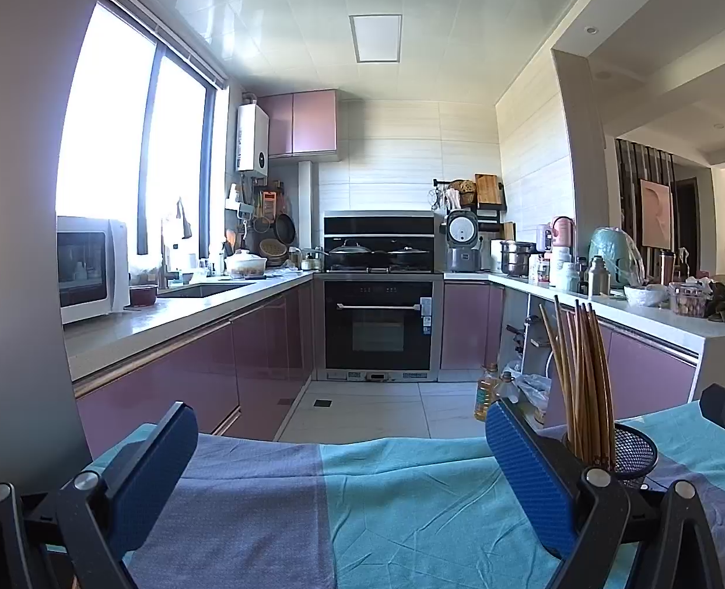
Checking the point at (x=437, y=42) against the cloth located at (x=338, y=556), the one with less depth is the cloth located at (x=338, y=556).
Ranking the holder located at (x=632, y=453) and the point at (x=104, y=154) by depth, the farther comes out as the point at (x=104, y=154).
The point at (x=398, y=154) is farther from the camera than the point at (x=482, y=492) by 100.5 inches.
The point at (x=435, y=138) has a depth from the camera of 111.9 inches.
The point at (x=368, y=449) has a depth from the camera of 15.6 inches.
The vector from the cloth located at (x=338, y=556) to the point at (x=104, y=154) has a length of 66.2 inches.
